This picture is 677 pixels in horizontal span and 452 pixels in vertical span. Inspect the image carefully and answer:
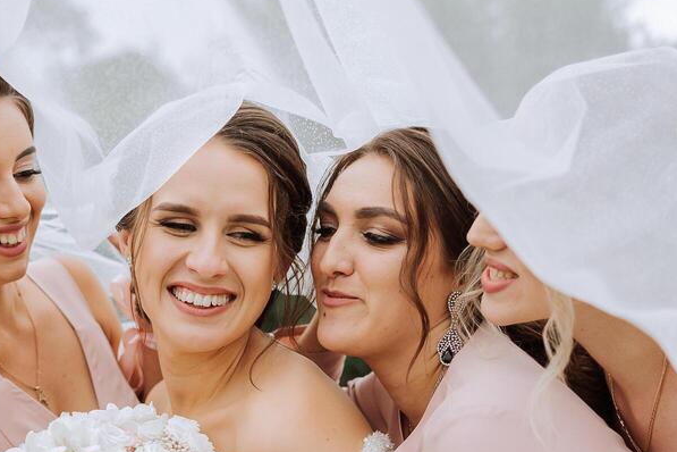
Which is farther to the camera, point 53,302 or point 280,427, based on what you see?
point 53,302

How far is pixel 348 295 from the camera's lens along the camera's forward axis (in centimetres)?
294

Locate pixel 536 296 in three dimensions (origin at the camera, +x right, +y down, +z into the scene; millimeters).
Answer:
(389, 142, 2544)

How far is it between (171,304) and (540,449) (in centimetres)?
94

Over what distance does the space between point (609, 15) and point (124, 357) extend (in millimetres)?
2067

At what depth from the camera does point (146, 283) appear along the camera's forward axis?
115 inches

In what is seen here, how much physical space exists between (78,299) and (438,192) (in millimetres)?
1240

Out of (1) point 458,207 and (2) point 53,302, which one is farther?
(2) point 53,302

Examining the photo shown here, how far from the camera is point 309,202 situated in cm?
307

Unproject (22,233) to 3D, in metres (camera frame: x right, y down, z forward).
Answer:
(-0.81, 0.02, 3.16)

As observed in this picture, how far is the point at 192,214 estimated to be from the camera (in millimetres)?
2887

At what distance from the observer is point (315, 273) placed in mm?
3020

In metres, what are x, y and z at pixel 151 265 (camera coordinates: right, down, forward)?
(-0.43, 0.09, 2.91)

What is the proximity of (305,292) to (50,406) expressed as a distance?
0.75m

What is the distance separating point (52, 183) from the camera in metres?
2.63

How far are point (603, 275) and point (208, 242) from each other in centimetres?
113

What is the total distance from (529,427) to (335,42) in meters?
0.81

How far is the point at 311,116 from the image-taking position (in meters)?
2.73

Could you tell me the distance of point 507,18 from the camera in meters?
1.96

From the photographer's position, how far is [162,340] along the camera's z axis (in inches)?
116

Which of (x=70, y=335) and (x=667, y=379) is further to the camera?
(x=70, y=335)
